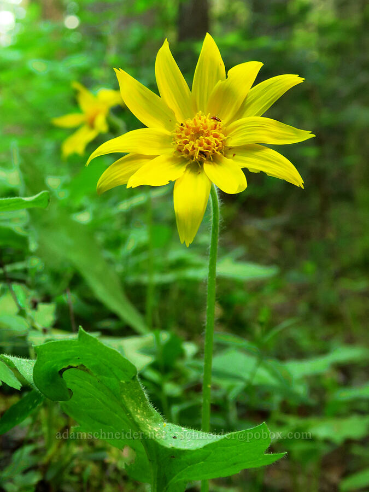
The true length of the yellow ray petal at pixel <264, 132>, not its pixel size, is 2.4 centimeters.
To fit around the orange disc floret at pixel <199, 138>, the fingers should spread 1.5 centimeters.
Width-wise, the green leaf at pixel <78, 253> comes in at 2.0 centimeters.
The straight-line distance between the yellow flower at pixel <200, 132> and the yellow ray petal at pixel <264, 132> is 1.9 centimeters.
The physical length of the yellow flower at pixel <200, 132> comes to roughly 6.5 centimeters.
